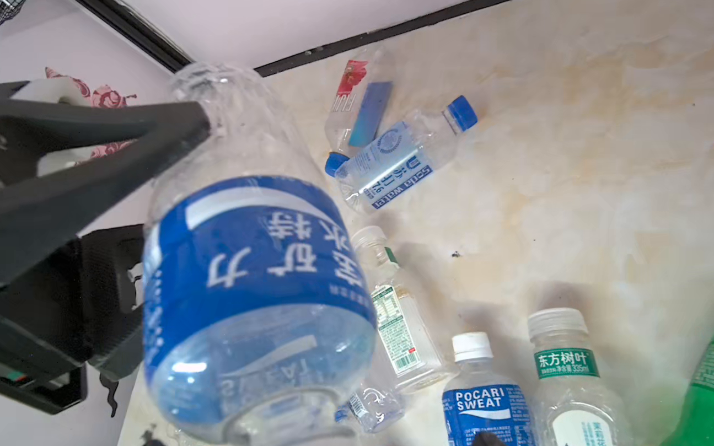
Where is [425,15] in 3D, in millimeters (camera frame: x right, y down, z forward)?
(92, -271, 550)

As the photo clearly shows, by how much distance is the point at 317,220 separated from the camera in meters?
0.101

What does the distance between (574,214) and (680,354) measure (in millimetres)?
124

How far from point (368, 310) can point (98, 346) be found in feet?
0.373

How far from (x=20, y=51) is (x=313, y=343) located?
732 mm

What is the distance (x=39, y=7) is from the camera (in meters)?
0.552

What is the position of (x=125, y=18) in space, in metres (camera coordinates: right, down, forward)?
(-0.417, -0.343, 0.643)

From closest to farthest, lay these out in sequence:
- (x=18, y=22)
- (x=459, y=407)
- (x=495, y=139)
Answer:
(x=459, y=407) < (x=495, y=139) < (x=18, y=22)

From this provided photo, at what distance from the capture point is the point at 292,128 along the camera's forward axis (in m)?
0.137

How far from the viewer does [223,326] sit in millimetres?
77

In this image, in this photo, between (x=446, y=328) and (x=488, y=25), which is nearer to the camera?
(x=446, y=328)

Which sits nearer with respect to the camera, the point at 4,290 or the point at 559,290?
the point at 4,290

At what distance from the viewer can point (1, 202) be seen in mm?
85

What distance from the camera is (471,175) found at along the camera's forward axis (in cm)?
42.2

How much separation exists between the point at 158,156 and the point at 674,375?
0.363 meters

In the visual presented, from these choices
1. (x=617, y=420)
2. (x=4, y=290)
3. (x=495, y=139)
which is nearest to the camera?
(x=4, y=290)

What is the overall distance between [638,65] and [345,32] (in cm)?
39.6

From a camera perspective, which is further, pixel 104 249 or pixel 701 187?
pixel 701 187

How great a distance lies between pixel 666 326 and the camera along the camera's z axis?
0.302 m

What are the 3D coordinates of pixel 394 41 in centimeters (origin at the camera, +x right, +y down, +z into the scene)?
(4.9, -23.7, 54.2)

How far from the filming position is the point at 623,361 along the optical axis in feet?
1.006

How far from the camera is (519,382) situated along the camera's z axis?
334 mm

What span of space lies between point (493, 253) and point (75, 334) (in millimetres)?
349
